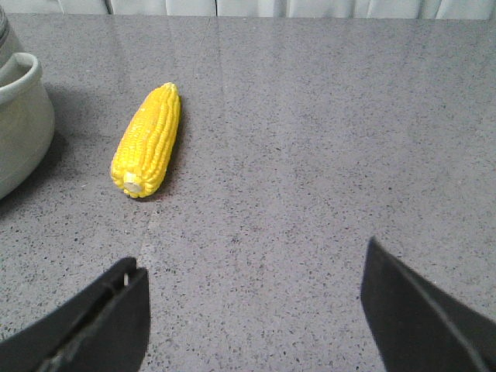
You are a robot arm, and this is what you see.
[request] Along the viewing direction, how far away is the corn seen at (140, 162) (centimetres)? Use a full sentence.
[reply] Relative to the camera, the corn seen at (140, 162) sits at a depth of 36.0 cm.
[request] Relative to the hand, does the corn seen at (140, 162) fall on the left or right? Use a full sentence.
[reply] With respect to the fingers, the corn seen at (140, 162) is located on the left.
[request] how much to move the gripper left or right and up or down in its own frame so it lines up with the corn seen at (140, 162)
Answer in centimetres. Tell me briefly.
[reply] You'd move 10.4 cm to the left and 4.3 cm down.
